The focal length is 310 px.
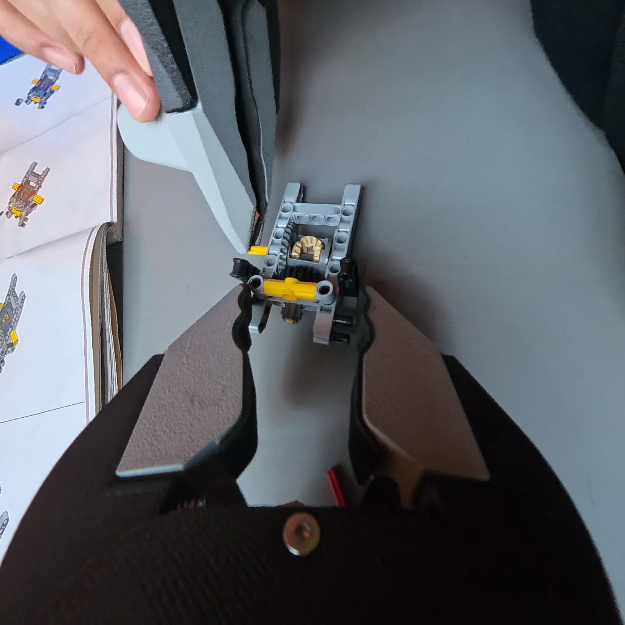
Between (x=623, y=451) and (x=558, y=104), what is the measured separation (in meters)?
0.157

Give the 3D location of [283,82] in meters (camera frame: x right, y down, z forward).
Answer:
(-0.020, -0.155, 0.210)

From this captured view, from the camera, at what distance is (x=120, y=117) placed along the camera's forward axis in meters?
0.134

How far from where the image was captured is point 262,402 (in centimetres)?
15.2

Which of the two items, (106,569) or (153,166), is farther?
(153,166)

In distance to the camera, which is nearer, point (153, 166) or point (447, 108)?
point (447, 108)

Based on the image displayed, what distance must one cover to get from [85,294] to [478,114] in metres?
0.238

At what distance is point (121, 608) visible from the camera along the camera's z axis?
0.041 m

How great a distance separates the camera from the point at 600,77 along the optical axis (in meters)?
0.141

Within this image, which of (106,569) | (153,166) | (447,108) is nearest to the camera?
(106,569)

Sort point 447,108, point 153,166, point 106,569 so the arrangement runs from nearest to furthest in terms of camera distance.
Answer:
point 106,569 < point 447,108 < point 153,166

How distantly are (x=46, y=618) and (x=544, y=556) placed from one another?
75 mm

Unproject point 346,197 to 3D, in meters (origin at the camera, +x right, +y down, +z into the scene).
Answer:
(0.017, -0.058, 0.158)

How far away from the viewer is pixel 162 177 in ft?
0.711

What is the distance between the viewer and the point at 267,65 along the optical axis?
0.142m

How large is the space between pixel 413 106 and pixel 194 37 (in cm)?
12.4

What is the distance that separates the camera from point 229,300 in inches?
4.63

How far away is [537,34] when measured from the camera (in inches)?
6.55

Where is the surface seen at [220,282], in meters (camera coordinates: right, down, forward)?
(-0.054, -0.017, 0.179)

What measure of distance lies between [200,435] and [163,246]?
0.541 ft

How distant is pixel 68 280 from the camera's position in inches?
7.43

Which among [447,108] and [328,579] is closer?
[328,579]

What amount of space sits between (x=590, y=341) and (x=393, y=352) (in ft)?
0.295
